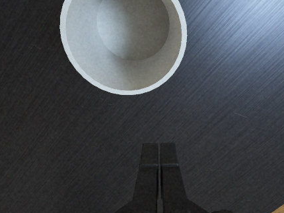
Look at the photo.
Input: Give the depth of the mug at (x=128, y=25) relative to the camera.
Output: 19.4 centimetres
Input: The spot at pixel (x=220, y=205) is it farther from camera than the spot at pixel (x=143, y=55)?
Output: Yes
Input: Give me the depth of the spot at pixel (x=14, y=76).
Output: 22.3 centimetres
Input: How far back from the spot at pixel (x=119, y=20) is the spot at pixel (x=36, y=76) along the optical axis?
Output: 3.0 centimetres
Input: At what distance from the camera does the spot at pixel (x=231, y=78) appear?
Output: 21.6 centimetres
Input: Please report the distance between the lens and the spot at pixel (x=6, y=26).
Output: 20.3 centimetres
